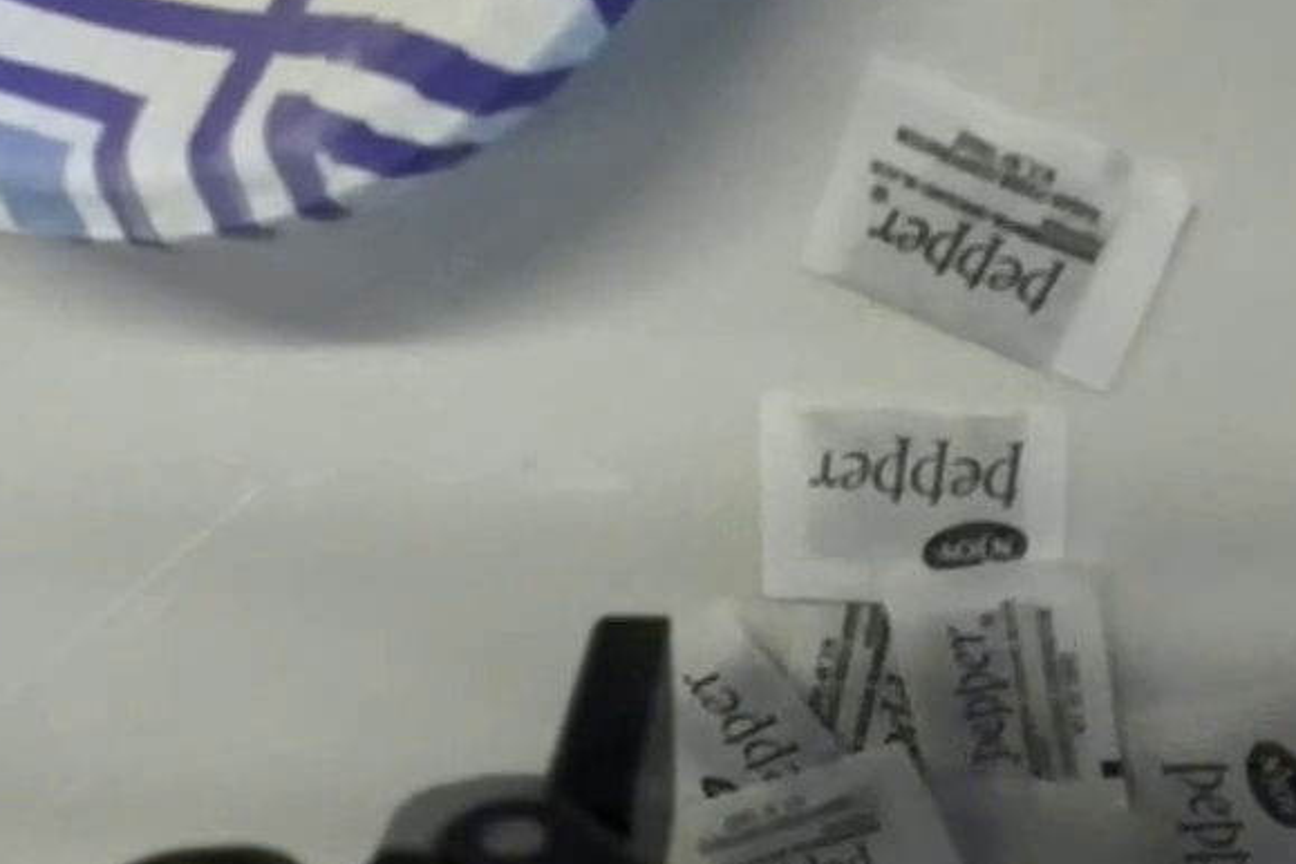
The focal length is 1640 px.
> If the photo were rotated a quarter turn clockwise, would the small white sachet near (1001, 227) end up nearer the bottom or top?
Bottom
> Imagine wiping the image blank with a sideways stroke beginning at the right border. Does the small white sachet near (1001, 227) vanish ahead of the centre point?
Yes
